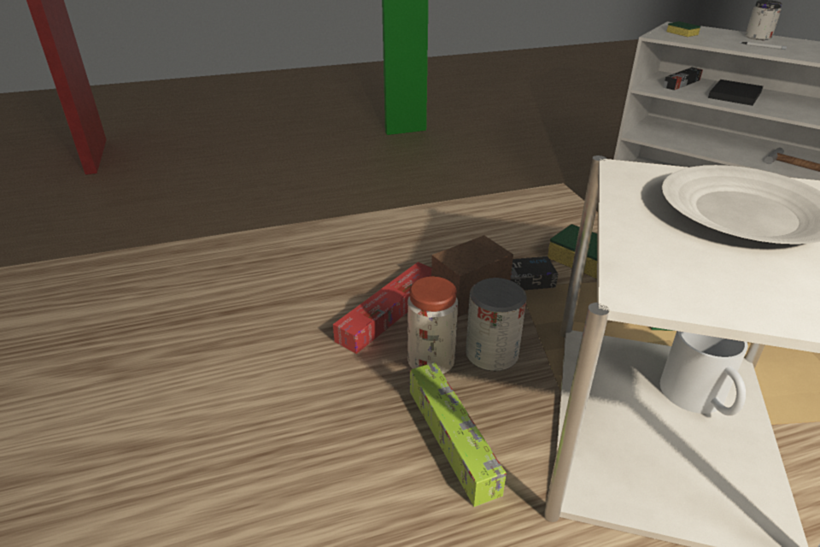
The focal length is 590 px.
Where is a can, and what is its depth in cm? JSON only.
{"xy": [494, 323], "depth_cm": 76.0}
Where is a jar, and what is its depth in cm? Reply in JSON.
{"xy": [432, 323], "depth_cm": 74.5}
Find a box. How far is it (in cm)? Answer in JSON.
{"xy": [471, 267], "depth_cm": 88.3}
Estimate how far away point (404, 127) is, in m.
3.684
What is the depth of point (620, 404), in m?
0.747
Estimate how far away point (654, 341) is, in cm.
86.1
